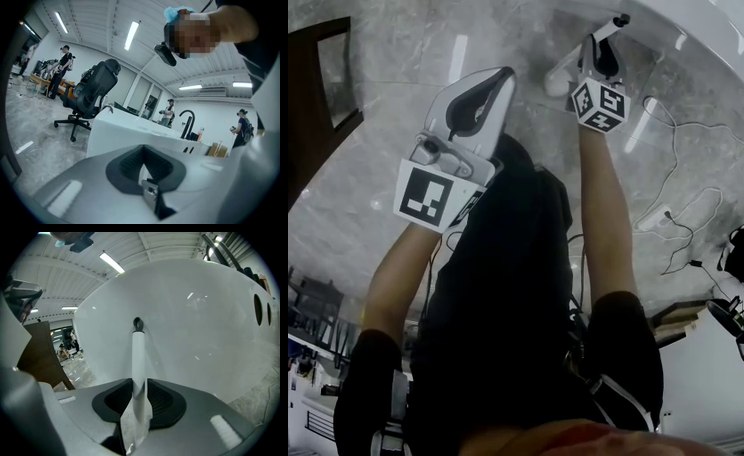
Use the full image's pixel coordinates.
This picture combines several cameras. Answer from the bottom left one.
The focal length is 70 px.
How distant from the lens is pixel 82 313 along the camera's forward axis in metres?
0.173

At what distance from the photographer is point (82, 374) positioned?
0.788 metres

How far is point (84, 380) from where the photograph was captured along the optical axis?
0.626m

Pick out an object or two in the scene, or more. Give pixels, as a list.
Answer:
- glossy white bathtub [188,319]
